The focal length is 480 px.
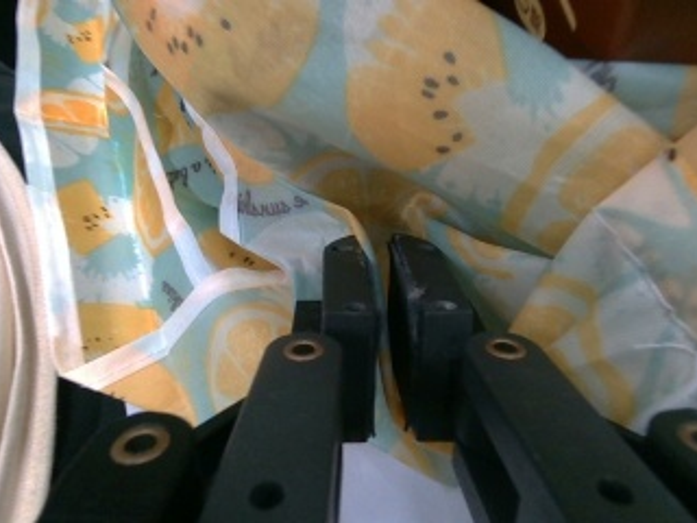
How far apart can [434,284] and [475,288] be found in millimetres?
16

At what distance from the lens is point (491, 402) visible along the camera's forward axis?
6.2cm

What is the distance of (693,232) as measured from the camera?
0.235ft

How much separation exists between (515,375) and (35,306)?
174 millimetres

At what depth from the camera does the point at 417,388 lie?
0.08m

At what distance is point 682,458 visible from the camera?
0.05 m

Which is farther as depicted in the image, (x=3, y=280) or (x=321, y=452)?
(x=3, y=280)

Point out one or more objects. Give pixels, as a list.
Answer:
- bag cloth [434,140]

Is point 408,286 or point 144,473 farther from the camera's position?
point 408,286

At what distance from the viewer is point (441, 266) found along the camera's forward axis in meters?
0.09

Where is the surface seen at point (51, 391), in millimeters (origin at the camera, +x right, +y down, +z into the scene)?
(-103, 45, 163)

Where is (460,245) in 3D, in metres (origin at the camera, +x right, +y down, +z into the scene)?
(0.023, -0.003, 0.097)

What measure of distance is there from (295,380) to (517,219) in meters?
0.05

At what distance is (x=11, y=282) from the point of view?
170 mm

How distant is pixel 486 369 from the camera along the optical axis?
6.7cm

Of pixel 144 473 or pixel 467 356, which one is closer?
pixel 144 473

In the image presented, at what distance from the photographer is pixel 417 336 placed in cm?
7.8

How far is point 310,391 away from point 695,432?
0.159ft
